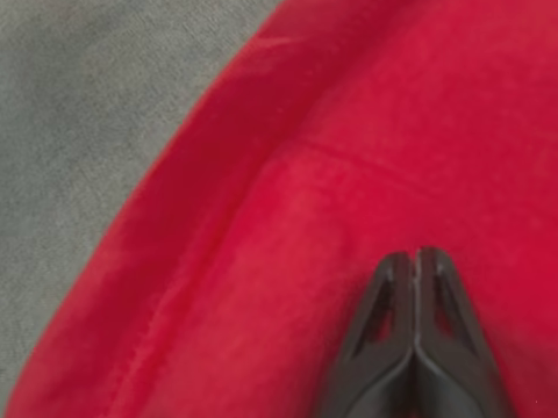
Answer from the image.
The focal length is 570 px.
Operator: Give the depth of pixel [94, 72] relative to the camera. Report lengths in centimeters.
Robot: 19.2
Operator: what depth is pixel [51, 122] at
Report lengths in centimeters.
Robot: 18.6
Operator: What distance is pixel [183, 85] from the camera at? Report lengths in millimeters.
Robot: 173
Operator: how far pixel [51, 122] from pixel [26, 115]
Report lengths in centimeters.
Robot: 1.4
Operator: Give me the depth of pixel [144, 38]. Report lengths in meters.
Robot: 0.195
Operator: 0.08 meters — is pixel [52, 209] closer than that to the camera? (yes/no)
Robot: no
